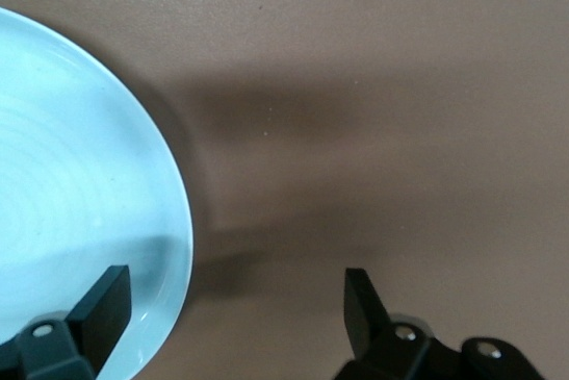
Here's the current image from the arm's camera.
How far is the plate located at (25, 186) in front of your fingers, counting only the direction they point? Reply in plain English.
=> The forward offset of the plate located at (25, 186) from the gripper's fingertips along the gripper's axis is 1.2 cm.
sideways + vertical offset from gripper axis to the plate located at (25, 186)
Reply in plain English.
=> The sideways and vertical offset from the gripper's axis to the plate located at (25, 186) is 9.3 cm left and 3.7 cm up.
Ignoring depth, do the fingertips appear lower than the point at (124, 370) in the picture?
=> No.
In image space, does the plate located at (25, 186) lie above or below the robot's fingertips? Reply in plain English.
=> The plate located at (25, 186) appears above the robot's fingertips in the shot.
